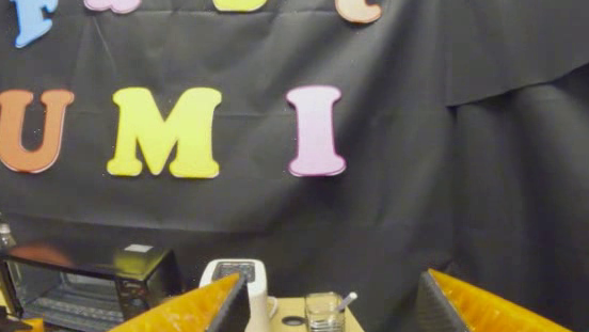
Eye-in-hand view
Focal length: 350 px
Which is nearer in depth, point (x=372, y=138) or point (x=40, y=253)? Going with point (x=40, y=253).
How far is point (x=169, y=63) from me, looking through this camera, in centimetres? It's roughly 97.0 cm from the lens.
Tell me if point (x=163, y=202) is nearer to the camera than 50 cm. No.
Q: distance between point (x=40, y=253) and point (x=242, y=9), in centimetres? That's roughly 96.8 cm.
How much distance separates the camera from point (x=391, y=64), in centimetres? Roughly 100.4 cm from the viewpoint.
